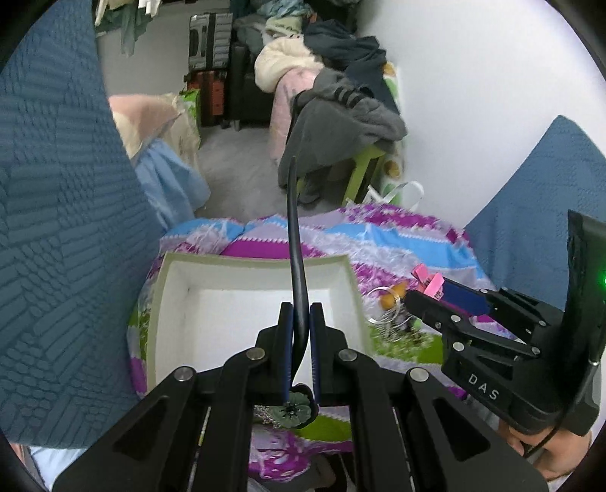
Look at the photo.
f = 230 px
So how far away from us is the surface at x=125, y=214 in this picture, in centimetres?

I'd estimate 23.5 centimetres.

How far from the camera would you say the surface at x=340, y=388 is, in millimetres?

It's about 65 millimetres away.

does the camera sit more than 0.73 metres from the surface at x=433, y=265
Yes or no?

No

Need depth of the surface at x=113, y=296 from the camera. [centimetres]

Maybe 20.0 centimetres.

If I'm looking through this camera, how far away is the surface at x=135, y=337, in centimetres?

It's about 21.5 centimetres away.

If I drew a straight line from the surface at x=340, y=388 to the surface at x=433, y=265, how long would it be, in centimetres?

~48.5 centimetres

